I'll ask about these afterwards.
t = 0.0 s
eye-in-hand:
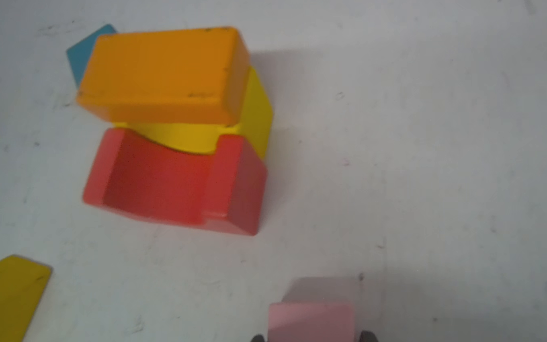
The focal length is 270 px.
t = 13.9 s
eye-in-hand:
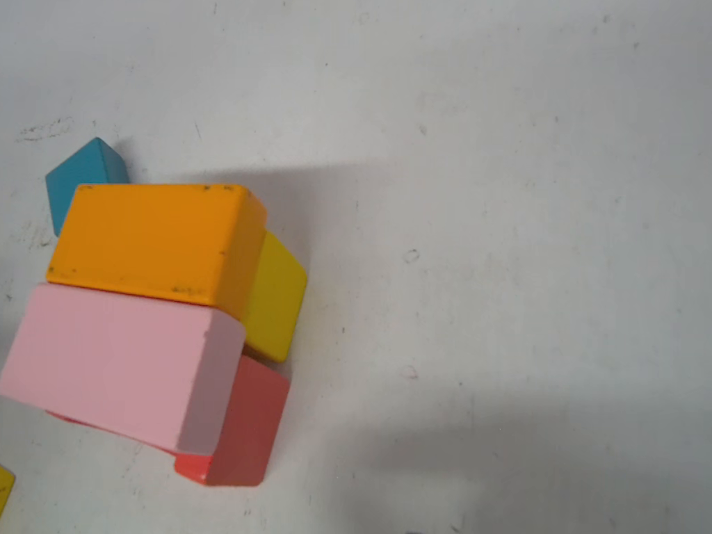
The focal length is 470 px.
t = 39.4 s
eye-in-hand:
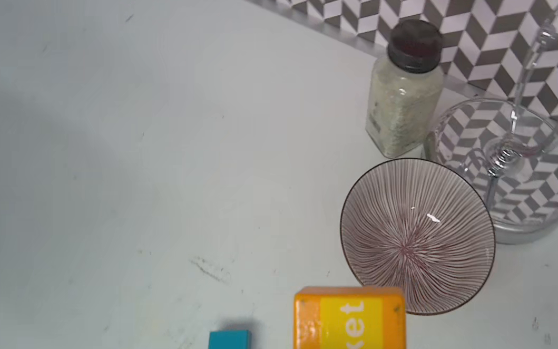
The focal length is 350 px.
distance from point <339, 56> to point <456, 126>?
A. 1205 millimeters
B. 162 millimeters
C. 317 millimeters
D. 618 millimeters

B

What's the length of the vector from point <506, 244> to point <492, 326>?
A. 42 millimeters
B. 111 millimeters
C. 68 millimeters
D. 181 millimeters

C

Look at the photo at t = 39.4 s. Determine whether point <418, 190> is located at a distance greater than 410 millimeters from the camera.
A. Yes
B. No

B

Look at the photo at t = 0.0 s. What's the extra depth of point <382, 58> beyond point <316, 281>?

29 millimeters

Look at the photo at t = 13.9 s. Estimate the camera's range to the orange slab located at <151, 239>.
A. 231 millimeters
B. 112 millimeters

B

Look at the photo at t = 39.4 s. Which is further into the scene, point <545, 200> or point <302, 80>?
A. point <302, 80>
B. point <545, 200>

A

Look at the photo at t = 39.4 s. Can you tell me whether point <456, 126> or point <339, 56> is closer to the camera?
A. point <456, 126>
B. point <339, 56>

A

